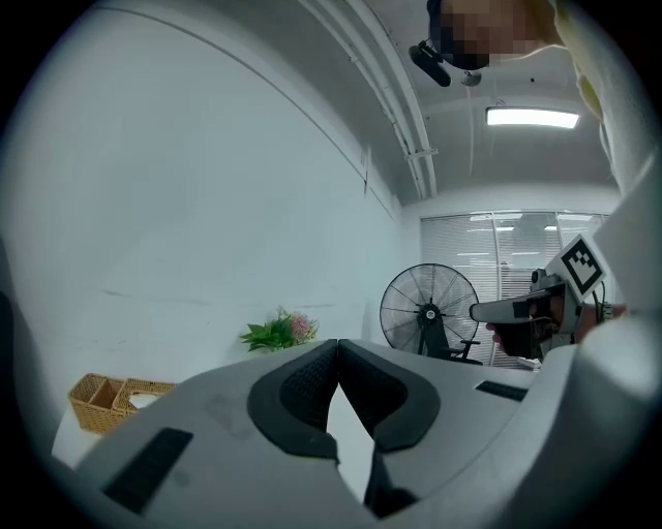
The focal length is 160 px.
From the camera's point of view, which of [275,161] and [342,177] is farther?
[342,177]

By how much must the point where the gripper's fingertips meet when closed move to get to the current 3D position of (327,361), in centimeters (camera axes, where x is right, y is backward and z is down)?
(-1.2, 2.0, 0.9)

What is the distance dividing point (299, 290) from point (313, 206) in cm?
43.7

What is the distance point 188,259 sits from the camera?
0.358 meters

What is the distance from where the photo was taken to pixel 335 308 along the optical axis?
0.924 metres

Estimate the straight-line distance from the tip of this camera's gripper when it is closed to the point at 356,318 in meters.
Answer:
1.085

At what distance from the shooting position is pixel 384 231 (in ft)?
5.358

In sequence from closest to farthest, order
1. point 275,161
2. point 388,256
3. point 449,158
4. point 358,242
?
point 275,161 < point 358,242 < point 388,256 < point 449,158

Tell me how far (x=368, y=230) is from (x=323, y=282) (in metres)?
0.708

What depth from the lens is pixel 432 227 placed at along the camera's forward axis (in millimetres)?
2059

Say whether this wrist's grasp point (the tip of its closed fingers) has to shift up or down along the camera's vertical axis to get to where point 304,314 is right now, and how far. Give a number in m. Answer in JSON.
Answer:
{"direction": "down", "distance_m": 0.196}

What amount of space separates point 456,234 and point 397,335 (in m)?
1.733

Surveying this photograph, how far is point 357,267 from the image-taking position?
3.750 ft

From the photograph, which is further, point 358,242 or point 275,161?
point 358,242

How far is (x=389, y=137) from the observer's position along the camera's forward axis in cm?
169.2

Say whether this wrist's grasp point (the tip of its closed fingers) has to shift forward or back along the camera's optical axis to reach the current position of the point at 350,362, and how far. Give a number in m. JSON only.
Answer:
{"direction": "back", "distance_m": 0.021}

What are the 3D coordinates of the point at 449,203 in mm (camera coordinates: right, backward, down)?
(1729, -1938, -898)

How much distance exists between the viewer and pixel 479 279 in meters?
1.571

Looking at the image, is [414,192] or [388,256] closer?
[388,256]

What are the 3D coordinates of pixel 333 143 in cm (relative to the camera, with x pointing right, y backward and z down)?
(0.1, -93.0, -83.5)

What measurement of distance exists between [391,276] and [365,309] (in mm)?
735

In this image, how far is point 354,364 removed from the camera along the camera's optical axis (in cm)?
8.5

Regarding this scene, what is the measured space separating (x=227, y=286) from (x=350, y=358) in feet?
1.678

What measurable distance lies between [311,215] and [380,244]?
0.947 m

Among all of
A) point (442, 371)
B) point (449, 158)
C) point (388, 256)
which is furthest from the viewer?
point (449, 158)

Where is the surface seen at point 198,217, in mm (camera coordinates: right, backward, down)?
(-407, -374, -137)

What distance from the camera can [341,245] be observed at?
3.224 feet
